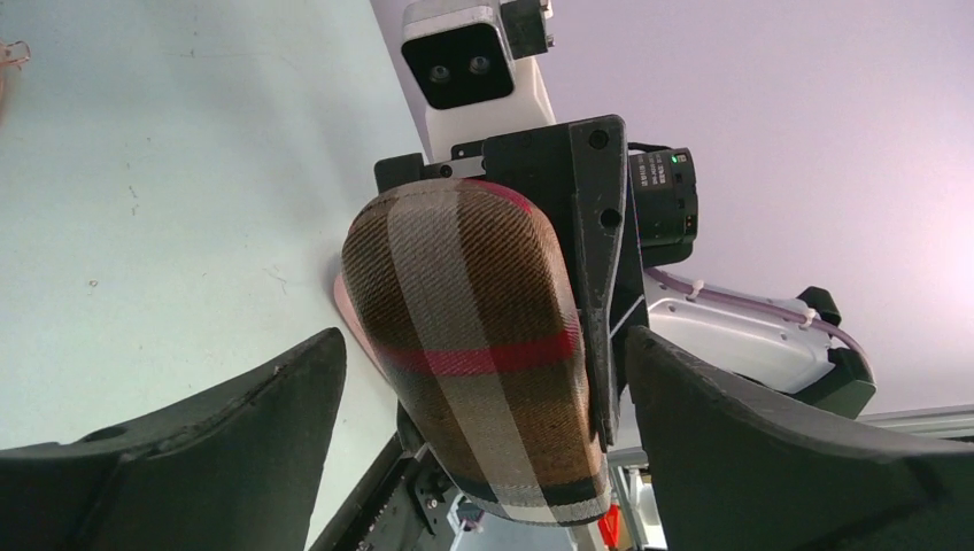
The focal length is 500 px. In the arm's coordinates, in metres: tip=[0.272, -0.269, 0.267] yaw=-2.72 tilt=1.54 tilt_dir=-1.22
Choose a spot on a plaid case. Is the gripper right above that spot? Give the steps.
Plaid case: at (471, 299)
Where the gripper would land: (18, 448)
Error right in the picture ≈ -0.031 m (measured in the arm's xy plane; from this camera angle, the point appears right of the landing spot)
Error up in the picture ≈ -0.008 m (measured in the arm's xy plane; from this camera angle, the point appears above the landing spot)
Picture right, in the arm's axes = (cos(yaw), sin(yaw)) = (cos(-2.72), sin(-2.72)) = (-0.912, -0.409)
Picture up, in the arm's axes = (-sin(yaw), cos(yaw)) = (0.409, -0.912)
Move = error right × picture right + error up × picture up = -0.031 × (-0.912, -0.409) + (-0.008) × (0.409, -0.912) = (0.025, 0.020) m
New position = tip + move = (0.272, -0.269) + (0.025, 0.020) = (0.297, -0.249) m
Length of the move = √(0.025² + 0.020²) = 0.032 m
Lined up (within 0.02 m)? 0.032 ≥ 0.02, so no
